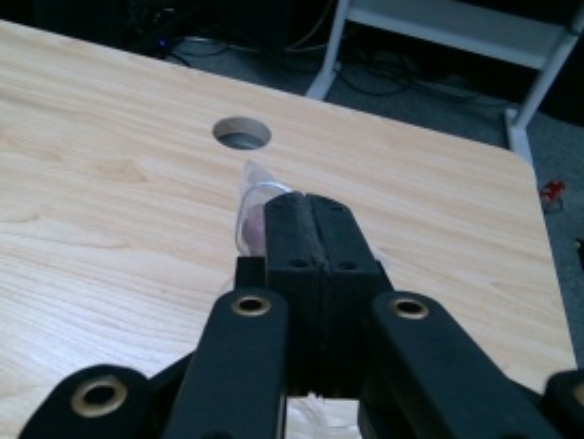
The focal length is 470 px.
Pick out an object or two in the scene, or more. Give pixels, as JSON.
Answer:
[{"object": "small clear packet", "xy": [253, 210]}]

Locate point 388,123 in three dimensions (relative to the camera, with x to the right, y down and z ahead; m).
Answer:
(0.091, -0.091, 0.448)

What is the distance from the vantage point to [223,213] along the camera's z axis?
0.323 meters

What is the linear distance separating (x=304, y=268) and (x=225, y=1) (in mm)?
1906

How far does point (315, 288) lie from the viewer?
8.4 cm

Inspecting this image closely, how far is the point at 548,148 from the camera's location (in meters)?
1.845

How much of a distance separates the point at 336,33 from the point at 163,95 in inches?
57.73

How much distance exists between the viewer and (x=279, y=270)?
0.083 meters

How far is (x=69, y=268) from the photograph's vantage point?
0.879 feet

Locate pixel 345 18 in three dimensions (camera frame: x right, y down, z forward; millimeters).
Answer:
(193, -737, 1711)

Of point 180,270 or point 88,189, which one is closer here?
point 180,270

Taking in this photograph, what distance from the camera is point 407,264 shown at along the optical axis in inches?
12.50

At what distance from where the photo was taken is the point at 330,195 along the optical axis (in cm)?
35.5

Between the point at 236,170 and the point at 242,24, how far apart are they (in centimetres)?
156.0

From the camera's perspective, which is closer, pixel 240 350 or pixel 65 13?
pixel 240 350

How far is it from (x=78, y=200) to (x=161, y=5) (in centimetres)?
169.3

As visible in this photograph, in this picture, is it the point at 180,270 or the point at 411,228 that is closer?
the point at 180,270

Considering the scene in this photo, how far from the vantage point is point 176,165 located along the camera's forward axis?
35.1 centimetres
